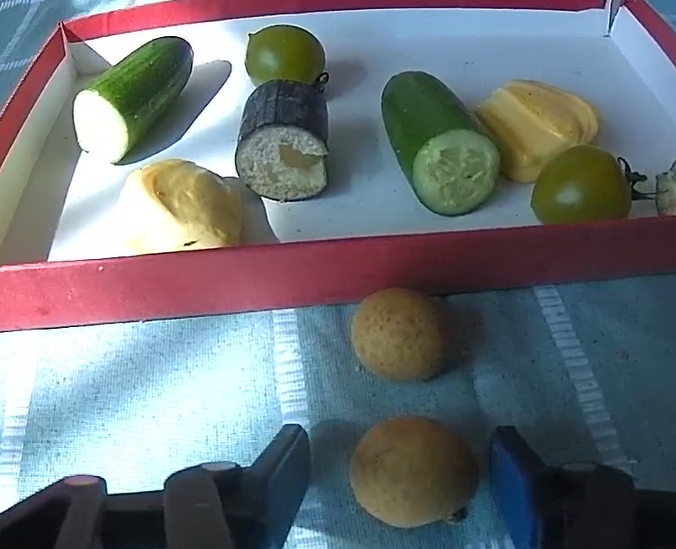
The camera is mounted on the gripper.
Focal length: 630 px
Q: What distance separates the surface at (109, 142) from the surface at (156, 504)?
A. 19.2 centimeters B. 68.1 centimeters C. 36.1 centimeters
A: A
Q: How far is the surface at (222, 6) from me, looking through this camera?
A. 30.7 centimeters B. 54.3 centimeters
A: A
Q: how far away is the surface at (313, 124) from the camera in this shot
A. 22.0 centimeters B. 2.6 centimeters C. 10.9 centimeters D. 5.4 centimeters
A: A
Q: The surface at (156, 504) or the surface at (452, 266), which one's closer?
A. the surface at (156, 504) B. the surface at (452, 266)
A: A
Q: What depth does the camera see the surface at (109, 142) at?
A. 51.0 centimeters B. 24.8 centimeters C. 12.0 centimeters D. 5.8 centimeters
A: B
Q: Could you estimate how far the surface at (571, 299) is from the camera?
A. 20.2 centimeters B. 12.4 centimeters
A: A
